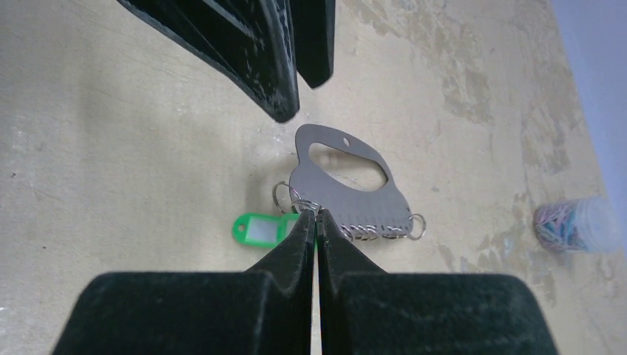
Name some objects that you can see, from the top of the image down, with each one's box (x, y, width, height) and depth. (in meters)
- gray metal kalimba plate: [289, 124, 124, 110]; 0.260 m
- green plastic object: [231, 213, 68, 35]; 0.217 m

